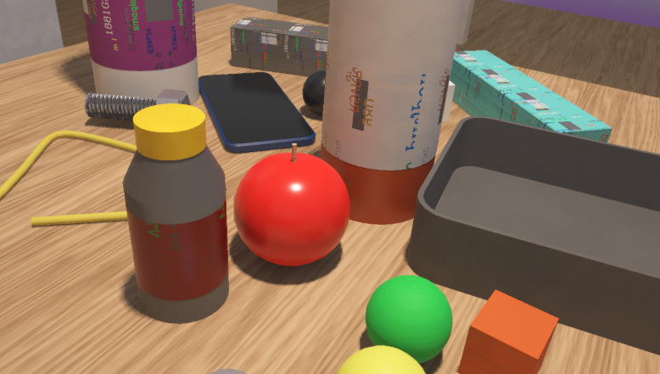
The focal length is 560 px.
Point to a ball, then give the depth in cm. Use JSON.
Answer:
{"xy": [410, 316], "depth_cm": 23.9}

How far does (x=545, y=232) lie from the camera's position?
0.356 metres

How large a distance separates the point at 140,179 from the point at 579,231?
27.3 centimetres

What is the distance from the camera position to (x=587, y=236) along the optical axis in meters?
0.356

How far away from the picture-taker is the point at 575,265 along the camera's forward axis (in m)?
0.272

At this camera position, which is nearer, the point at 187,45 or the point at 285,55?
the point at 187,45

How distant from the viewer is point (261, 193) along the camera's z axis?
285mm

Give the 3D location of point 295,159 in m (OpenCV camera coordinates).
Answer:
(-0.018, -0.015, 0.295)

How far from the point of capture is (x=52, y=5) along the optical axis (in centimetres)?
165.3

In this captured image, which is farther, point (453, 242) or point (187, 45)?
point (187, 45)

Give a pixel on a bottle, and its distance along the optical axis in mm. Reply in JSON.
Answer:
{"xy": [176, 215], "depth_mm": 241}

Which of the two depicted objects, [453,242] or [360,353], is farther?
[453,242]

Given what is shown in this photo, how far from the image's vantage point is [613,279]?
0.267m

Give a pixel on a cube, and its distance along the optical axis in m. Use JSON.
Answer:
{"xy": [506, 343], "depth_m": 0.235}

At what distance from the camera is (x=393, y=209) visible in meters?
0.352

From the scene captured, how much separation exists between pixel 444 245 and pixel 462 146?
0.448 ft

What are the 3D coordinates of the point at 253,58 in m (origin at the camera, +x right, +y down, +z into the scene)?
(-0.080, -0.133, 0.581)

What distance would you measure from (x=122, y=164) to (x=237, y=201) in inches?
5.77

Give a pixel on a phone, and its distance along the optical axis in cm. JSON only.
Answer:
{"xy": [253, 113], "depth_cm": 47.1}

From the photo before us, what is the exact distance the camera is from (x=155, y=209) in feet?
0.784

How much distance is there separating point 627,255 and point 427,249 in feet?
0.439
